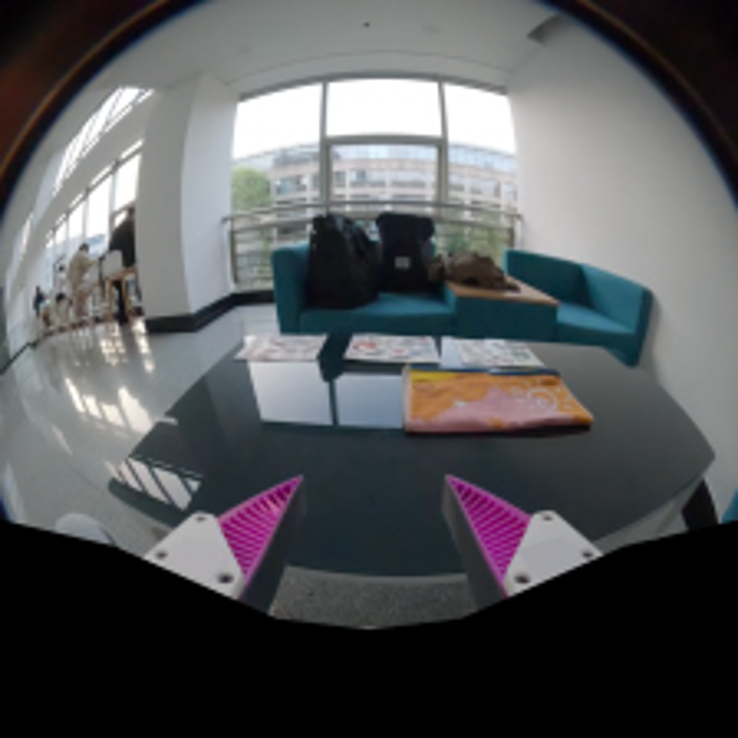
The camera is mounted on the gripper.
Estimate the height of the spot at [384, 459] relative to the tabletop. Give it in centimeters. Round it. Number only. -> 0
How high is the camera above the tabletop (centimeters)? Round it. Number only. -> 28
